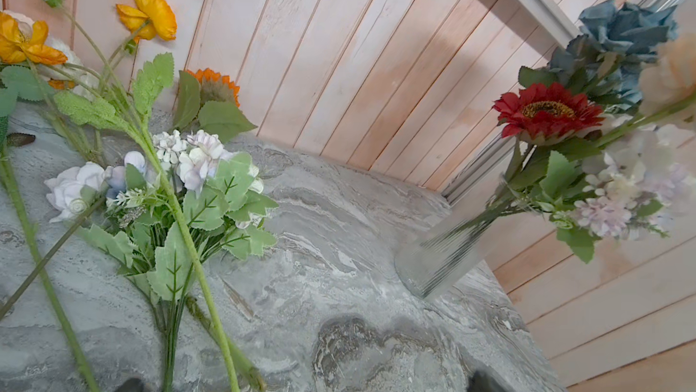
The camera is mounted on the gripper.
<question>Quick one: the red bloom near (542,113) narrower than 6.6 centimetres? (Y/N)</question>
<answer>N</answer>
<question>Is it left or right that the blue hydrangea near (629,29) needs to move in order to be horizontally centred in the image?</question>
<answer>left</answer>
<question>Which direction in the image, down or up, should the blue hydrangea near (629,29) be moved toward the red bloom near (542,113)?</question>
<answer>down</answer>
